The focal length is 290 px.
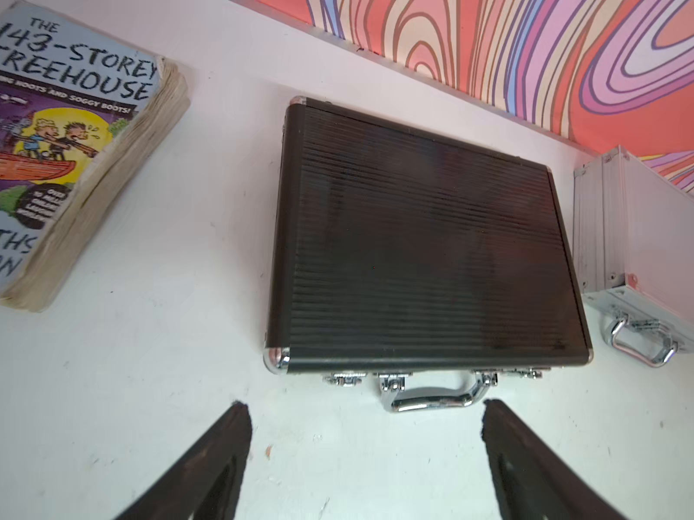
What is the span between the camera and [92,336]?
0.215 m

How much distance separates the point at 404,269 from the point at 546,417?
240 mm

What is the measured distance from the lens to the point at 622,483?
1.024 ft

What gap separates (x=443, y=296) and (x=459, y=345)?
37mm

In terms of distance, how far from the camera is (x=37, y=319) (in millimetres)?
209

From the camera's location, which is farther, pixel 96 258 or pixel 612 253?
pixel 612 253

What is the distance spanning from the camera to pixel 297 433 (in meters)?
0.235

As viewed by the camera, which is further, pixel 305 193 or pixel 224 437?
pixel 305 193

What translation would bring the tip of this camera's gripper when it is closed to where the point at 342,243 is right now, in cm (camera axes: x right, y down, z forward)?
(-0.8, -6.1, 12.4)

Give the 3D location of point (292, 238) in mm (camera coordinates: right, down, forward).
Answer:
(-38, -14, 210)

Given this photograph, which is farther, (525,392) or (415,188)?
(525,392)

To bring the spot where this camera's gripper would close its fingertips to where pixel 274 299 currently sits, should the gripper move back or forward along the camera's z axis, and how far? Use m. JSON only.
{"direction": "forward", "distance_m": 0.102}

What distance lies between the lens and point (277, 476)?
22.3 centimetres

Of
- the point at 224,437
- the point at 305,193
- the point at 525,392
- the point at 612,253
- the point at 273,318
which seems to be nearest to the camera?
the point at 224,437

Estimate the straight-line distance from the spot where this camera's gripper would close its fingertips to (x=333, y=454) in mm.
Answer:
174

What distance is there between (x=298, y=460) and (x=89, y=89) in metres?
0.310

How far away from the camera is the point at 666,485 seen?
329 millimetres

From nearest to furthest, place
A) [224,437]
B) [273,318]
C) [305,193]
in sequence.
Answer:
[224,437], [273,318], [305,193]

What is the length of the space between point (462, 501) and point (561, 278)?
0.705 feet

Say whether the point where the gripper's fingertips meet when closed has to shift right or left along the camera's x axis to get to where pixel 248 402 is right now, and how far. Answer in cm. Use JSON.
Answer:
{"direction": "left", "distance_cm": 8.1}

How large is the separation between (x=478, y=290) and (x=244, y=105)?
28.0 cm

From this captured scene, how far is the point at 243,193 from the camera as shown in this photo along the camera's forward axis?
0.895 feet

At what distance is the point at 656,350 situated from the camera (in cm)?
38.2

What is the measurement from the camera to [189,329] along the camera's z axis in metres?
0.232

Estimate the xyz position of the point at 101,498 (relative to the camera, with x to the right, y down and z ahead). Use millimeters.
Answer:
(-155, 141, 195)

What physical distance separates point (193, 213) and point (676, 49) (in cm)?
60.4

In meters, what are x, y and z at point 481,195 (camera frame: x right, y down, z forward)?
(0.132, -0.059, 0.276)
